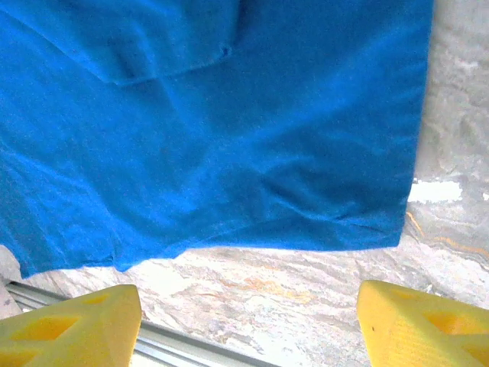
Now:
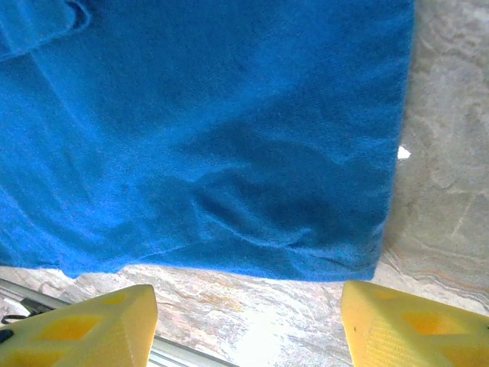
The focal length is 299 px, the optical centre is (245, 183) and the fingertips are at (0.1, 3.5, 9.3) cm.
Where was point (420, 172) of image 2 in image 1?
[432, 161]
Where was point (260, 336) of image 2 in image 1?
[295, 319]
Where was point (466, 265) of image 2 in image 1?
[466, 231]
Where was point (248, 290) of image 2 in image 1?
[291, 270]
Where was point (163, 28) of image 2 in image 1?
[269, 64]
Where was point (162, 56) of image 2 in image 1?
[266, 82]
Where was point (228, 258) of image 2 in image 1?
[285, 233]
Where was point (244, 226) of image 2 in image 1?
[303, 204]
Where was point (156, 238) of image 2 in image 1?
[224, 220]
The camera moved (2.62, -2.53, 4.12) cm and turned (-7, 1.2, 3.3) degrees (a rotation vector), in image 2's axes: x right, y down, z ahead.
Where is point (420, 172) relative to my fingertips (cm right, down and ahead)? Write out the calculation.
In image 1: (432, 161)
Lens distortion: small
With the camera's turn undone = (432, 161) rotated by (7, -1.2, -3.3) degrees = (424, 114)
Shift in y = 114 - 172 = -58 px
Pixels from centre = 114 - 183 = -69 px
Depth = (focal length × move down - pixels from centre × move ahead) / shift = (299 × (-2.53) - (-69) × 4.12) / (-58) = (-756.47 - (-284.28)) / (-58) = -472.19 / (-58) = 8.1 cm
Right of the camera = (x - centre x) × depth / focal length = (420 - 245) × 8.1 / 299 = 4.7 cm
Down from the camera = (y - centre y) × depth / focal length = (172 - 183) × 8.1 / 299 = -0.3 cm
From the fingertips = (right, down, depth) - fingertips = (4.7, -0.3, 8.1) - (0.1, 3.5, 9.3) = (4.6, -3.8, -1.2) cm
Between the fingers? no
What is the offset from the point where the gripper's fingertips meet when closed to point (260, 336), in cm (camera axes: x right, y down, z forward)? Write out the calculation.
In image 1: (295, 319)
Lens distortion: small
With the camera's turn undone = (295, 319) rotated by (7, -1.2, -3.3) degrees = (293, 274)
Shift in y = 274 - 336 = -62 px
Pixels from centre = 274 - 183 = 91 px
Depth = (focal length × move down - pixels from centre × move ahead) / shift = (299 × (-2.53) - 91 × 4.12) / (-62) = (-756.47 - 374.92) / (-62) = -1131.39 / (-62) = 18.2 cm
Right of the camera = (x - centre x) × depth / focal length = (260 - 245) × 18.2 / 299 = 0.9 cm
Down from the camera = (y - centre y) × depth / focal length = (336 - 183) × 18.2 / 299 = 9.3 cm
From the fingertips = (right, down, depth) - fingertips = (0.9, 9.3, 18.2) - (0.1, 3.5, 9.3) = (0.8, 5.8, 8.9) cm
Between the fingers? no
